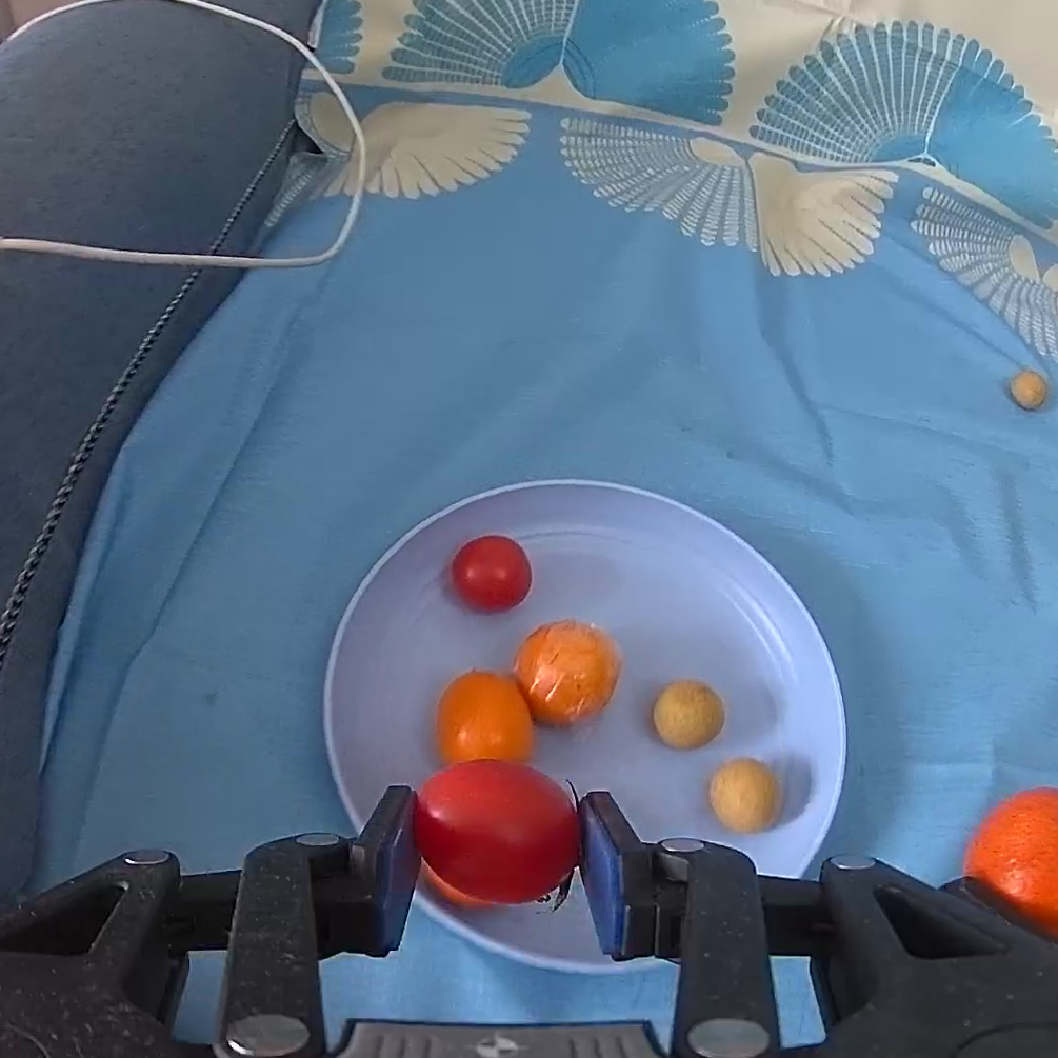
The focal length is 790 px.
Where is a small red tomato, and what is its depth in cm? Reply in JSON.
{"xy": [493, 824], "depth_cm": 12.7}
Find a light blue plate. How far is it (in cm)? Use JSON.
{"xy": [692, 605], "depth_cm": 32.3}
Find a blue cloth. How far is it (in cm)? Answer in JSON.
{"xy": [499, 330], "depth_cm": 40.5}
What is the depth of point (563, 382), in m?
0.388
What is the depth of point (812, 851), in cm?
25.8
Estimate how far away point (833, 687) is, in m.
0.290
